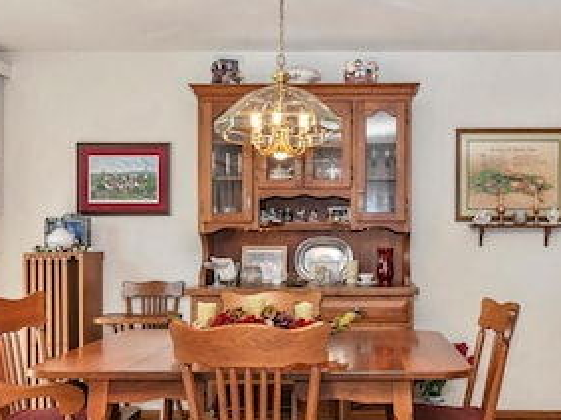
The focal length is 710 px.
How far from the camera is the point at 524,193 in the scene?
4679mm

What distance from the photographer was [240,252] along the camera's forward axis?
4829 mm

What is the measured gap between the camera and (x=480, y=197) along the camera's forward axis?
471cm

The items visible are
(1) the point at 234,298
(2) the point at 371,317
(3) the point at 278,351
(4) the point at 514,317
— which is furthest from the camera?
(2) the point at 371,317

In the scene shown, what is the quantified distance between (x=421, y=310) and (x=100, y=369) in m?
2.71

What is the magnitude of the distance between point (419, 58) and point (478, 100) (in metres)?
0.49

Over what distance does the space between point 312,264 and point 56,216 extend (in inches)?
70.3

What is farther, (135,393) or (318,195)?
(318,195)

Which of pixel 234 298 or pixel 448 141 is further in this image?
pixel 448 141

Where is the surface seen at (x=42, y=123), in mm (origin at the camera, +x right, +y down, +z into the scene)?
(-1623, -590, 4988)

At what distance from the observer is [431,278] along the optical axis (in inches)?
186

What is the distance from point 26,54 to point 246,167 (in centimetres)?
180

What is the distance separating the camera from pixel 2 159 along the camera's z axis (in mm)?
5012

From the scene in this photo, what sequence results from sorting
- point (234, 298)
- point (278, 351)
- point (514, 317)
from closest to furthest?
point (278, 351) < point (514, 317) < point (234, 298)

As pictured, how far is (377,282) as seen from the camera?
456 centimetres

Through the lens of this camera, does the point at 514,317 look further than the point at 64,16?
No

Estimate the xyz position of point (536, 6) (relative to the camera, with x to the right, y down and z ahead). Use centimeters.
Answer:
(140, -111, 381)

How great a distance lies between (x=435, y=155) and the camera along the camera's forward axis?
15.6 feet

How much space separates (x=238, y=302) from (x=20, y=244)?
2.12 metres

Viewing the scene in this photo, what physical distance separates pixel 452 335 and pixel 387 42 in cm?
199

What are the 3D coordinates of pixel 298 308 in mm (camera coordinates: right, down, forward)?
(80, 415, 2991)

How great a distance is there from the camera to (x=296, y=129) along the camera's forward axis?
3000mm

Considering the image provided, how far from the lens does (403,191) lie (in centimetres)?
443
